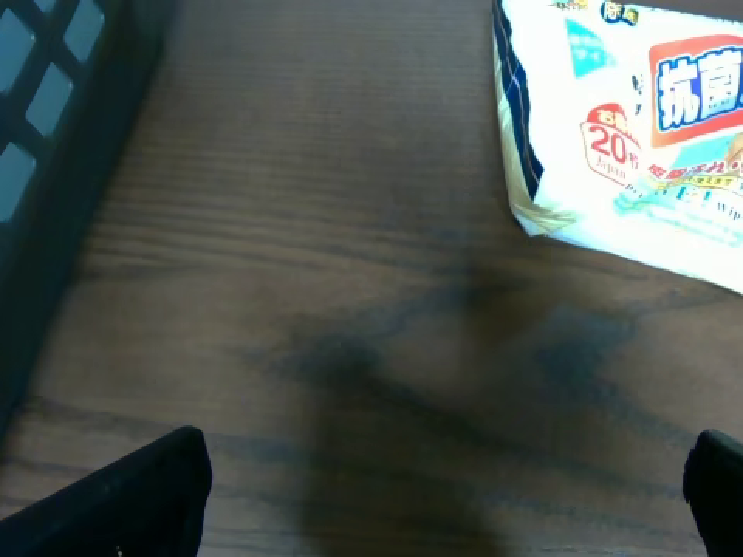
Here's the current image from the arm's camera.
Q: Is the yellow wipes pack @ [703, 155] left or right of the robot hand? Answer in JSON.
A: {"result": "right"}
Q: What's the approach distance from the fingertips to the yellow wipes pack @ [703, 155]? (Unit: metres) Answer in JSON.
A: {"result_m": 0.109}
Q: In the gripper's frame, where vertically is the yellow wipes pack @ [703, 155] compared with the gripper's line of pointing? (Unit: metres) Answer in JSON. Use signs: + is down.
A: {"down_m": -0.034}
